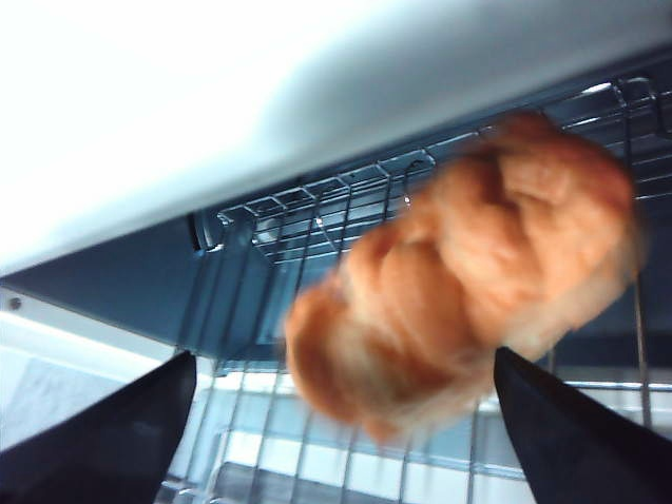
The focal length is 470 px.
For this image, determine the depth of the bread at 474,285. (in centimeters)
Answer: 12.4
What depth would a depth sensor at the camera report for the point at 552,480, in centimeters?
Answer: 9.4
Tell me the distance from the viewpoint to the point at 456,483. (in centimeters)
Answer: 21.9
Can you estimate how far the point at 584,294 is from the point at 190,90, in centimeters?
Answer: 11.2
